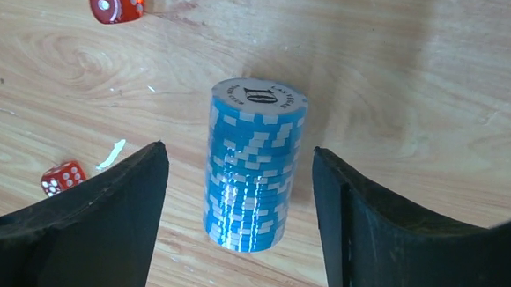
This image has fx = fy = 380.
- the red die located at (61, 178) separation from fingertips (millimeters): 133
